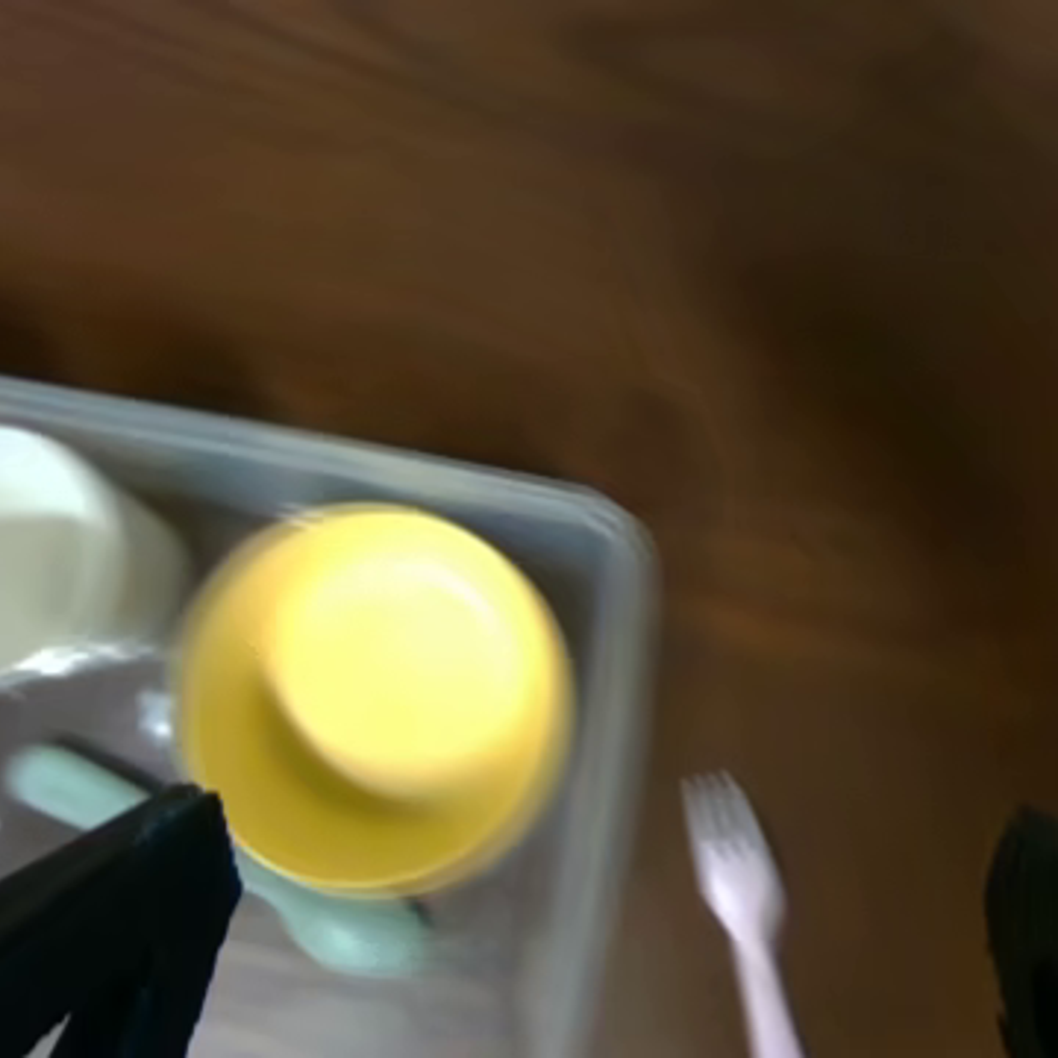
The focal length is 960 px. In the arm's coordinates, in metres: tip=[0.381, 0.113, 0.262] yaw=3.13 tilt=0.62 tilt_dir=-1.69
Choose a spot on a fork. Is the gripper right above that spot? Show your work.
Fork: at (739, 880)
Where the gripper would land: (550, 764)
Offset right in the picture ≈ 0.071 m
Offset up in the picture ≈ -0.045 m
Picture right, in the arm's axes = (cos(yaw), sin(yaw)) = (cos(3.13), sin(3.13)) = (-1.000, 0.012)
Picture up, in the arm's axes = (-sin(yaw), cos(yaw)) = (-0.012, -1.000)
Move = offset right × picture right + offset up × picture up = 0.071 × (-1.000, 0.012) + (-0.045) × (-0.012, -1.000) = (-0.070, 0.046) m
Goal = tip + move = (0.381, 0.113) + (-0.070, 0.046) = (0.311, 0.159) m
Distance to move = √((-0.070)² + 0.046²) = 0.084 m
Lined up (within 0.02 m)? 0.084 ≥ 0.02, so no
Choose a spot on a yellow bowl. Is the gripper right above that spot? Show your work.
Yellow bowl: at (342, 659)
Where the gripper would land: (550, 764)
Offset right in the picture ≈ -0.073 m
Offset up in the picture ≈ 0.033 m
Picture right, in the arm's axes = (cos(yaw), sin(yaw)) = (cos(3.13), sin(3.13)) = (-1.000, 0.012)
Picture up, in the arm's axes = (-sin(yaw), cos(yaw)) = (-0.012, -1.000)
Move = offset right × picture right + offset up × picture up = -0.073 × (-1.000, 0.012) + 0.033 × (-0.012, -1.000) = (0.073, -0.034) m
Goal = tip + move = (0.381, 0.113) + (0.073, -0.034) = (0.454, 0.079) m
Distance to move = √(0.073² + (-0.034)²) = 0.081 m
Lined up (within 0.02 m)? 0.081 ≥ 0.02, so no
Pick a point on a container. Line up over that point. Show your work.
Container: at (230, 474)
Where the gripper would land: (550, 764)
Offset right in the picture ≈ -0.103 m
Offset up in the picture ≈ 0.089 m
Picture right, in the arm's axes = (cos(yaw), sin(yaw)) = (cos(3.13), sin(3.13)) = (-1.000, 0.012)
Picture up, in the arm's axes = (-sin(yaw), cos(yaw)) = (-0.012, -1.000)
Move = offset right × picture right + offset up × picture up = -0.103 × (-1.000, 0.012) + 0.089 × (-0.012, -1.000) = (0.102, -0.090) m
Goal = tip + move = (0.381, 0.113) + (0.102, -0.090) = (0.483, 0.023) m
Distance to move = √(0.102² + (-0.090)²) = 0.136 m
Already lined up (within 0.02 m)? 0.136 ≥ 0.02, so no
